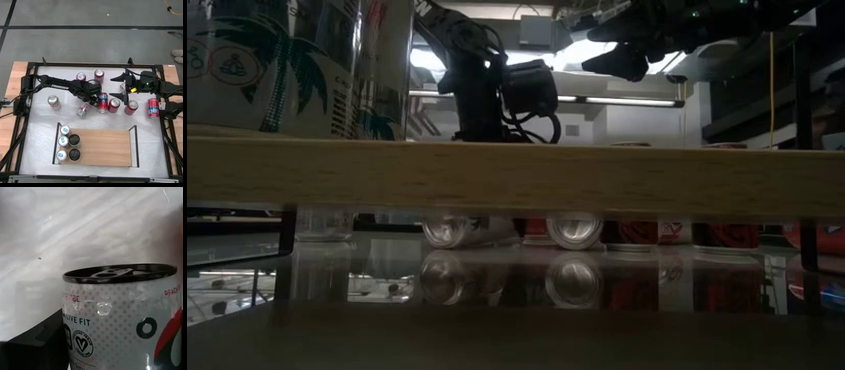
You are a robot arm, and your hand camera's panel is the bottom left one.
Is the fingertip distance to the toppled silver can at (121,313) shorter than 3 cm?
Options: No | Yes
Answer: No
